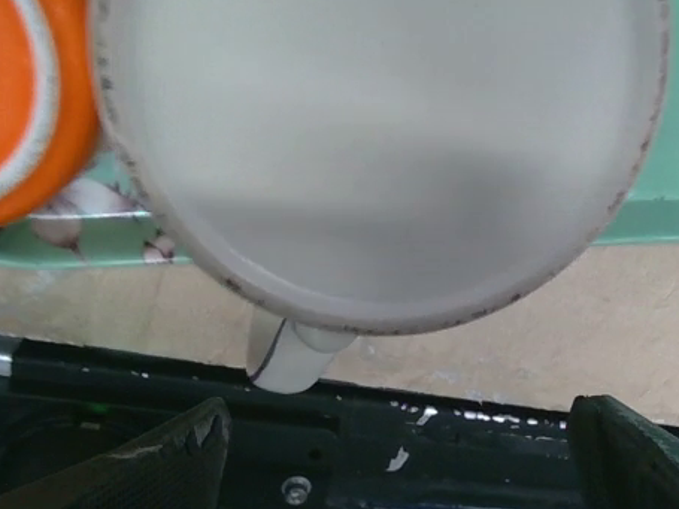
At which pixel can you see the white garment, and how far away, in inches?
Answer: not in frame
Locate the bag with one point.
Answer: not in view
